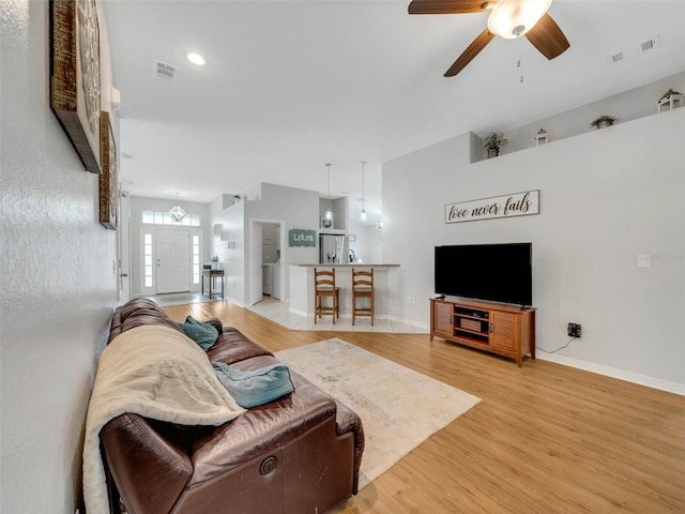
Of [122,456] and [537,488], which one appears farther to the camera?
[537,488]

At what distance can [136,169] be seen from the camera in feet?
17.1

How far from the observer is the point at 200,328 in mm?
2420

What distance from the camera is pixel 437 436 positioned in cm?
184

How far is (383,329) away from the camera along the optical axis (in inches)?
170

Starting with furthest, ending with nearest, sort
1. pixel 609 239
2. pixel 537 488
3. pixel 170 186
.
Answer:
pixel 170 186, pixel 609 239, pixel 537 488

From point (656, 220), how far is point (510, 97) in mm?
1824

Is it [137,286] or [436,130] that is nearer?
[436,130]

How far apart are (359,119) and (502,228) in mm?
2290

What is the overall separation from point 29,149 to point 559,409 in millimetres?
3157

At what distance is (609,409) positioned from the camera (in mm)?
2145

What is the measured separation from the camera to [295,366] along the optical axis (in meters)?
2.92

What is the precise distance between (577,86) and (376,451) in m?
3.86

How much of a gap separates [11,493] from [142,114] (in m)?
3.99

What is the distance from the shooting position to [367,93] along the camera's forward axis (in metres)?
2.88

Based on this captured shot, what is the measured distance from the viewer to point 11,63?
448mm

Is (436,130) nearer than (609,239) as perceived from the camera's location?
No

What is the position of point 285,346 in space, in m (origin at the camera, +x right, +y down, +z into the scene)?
(-0.75, 1.17, 3.57)

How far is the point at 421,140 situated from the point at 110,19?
3.54m

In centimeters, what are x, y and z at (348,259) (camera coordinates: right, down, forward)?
(17, 8, 811)

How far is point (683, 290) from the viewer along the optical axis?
237cm

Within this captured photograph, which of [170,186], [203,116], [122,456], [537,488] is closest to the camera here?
[122,456]

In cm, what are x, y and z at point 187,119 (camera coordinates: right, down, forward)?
(-193, -171, 340)
